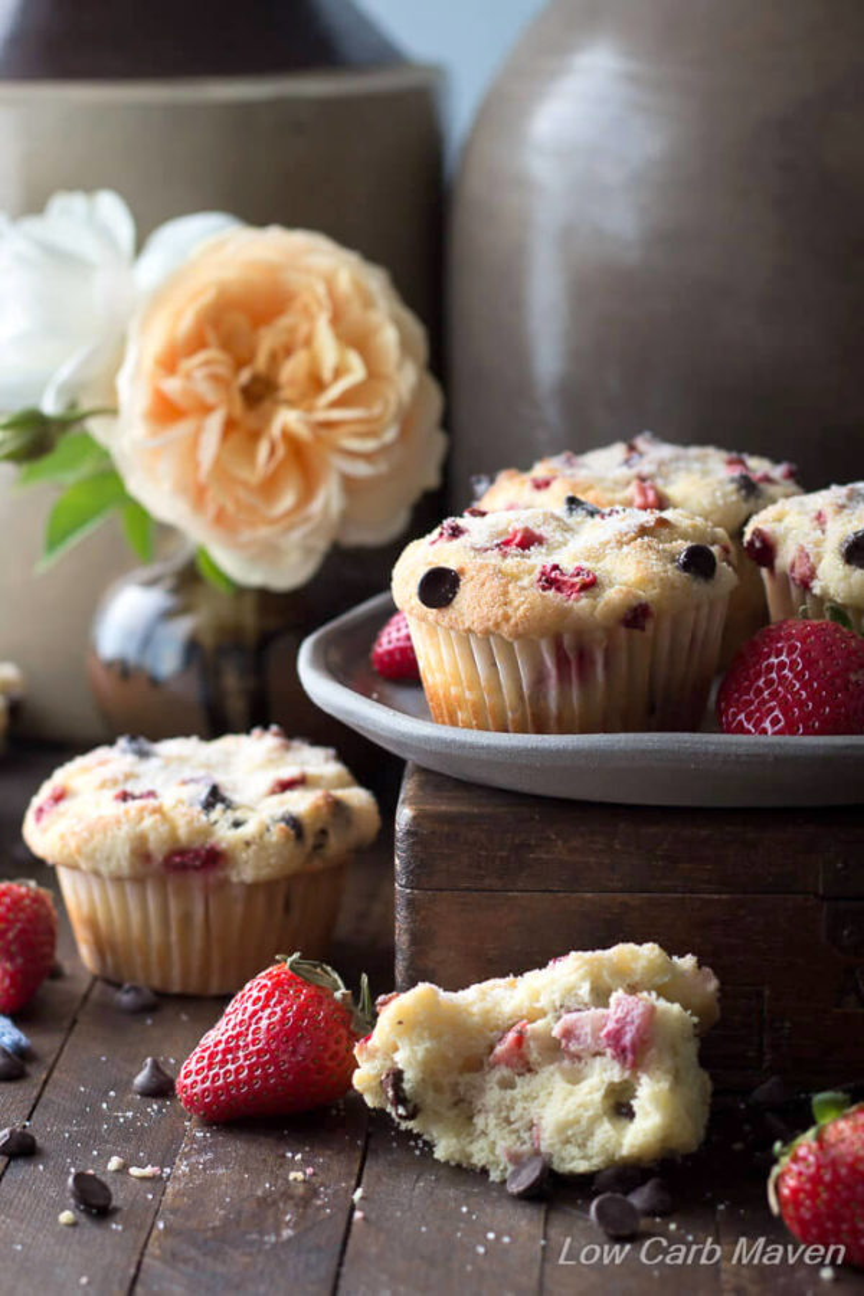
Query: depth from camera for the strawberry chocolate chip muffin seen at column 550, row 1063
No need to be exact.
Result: 0.50 m
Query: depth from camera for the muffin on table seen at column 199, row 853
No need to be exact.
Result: 0.56 m
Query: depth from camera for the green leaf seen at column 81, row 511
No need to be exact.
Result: 0.69 m
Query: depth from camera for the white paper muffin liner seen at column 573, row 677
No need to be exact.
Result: 0.52 m
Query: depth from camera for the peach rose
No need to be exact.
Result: 0.66 m
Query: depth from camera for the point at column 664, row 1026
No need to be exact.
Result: 0.49 m
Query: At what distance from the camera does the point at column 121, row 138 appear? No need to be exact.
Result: 0.72 m
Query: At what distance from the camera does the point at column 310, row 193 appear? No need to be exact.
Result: 0.73 m
